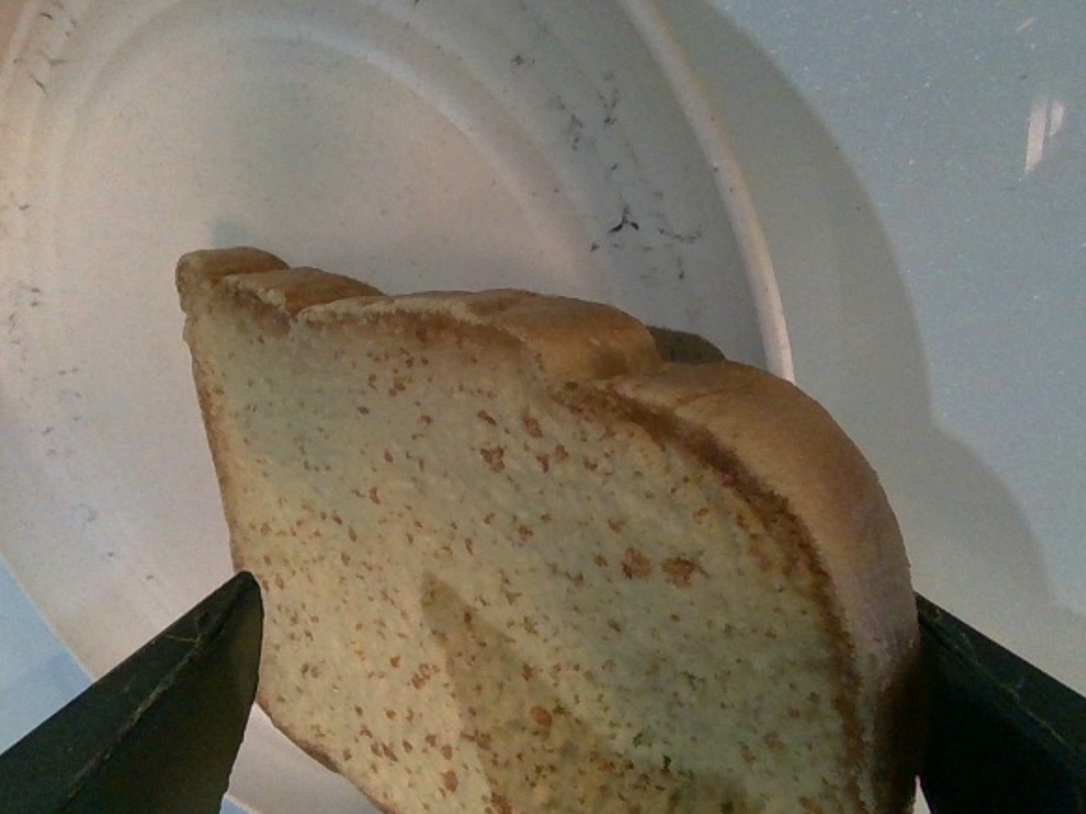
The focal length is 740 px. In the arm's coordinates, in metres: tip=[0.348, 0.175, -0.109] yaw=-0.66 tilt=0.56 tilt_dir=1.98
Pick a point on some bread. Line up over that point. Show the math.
Bread: at (543, 544)
Spot straight below the gripper: (566, 600)
Offset right in the image ≈ -0.004 m
Offset up in the image ≈ 0.007 m
Image right, in the arm's axes = (cos(yaw), sin(yaw)) = (cos(-0.66), sin(-0.66)) = (0.790, -0.613)
Image up, in the arm's axes = (-sin(yaw), cos(yaw)) = (0.613, 0.790)
Move = offset right × image right + offset up × image up = -0.004 × (0.790, -0.613) + 0.007 × (0.613, 0.790) = (0.001, 0.008) m
Target = tip + move = (0.348, 0.175) + (0.001, 0.008) = (0.349, 0.183) m
Length of the move = √(0.001² + 0.008²) = 0.008 m
Lined up before moving (within 0.02 m)? 0.008 < 0.02, so yes
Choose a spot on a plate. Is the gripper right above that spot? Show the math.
Plate: at (377, 170)
Spot straight below the gripper: (566, 600)
Offset right in the image ≈ -0.059 m
Offset up in the image ≈ 0.060 m
Image right, in the arm's axes = (cos(yaw), sin(yaw)) = (cos(-0.66), sin(-0.66)) = (0.790, -0.613)
Image up, in the arm's axes = (-sin(yaw), cos(yaw)) = (0.613, 0.790)
Move = offset right × image right + offset up × image up = -0.059 × (0.790, -0.613) + 0.060 × (0.613, 0.790) = (-0.010, 0.084) m
Target = tip + move = (0.348, 0.175) + (-0.010, 0.084) = (0.338, 0.259) m
Length of the move = √((-0.010)² + 0.084²) = 0.085 m
Lined up (within 0.02 m)? 0.085 ≥ 0.02, so no
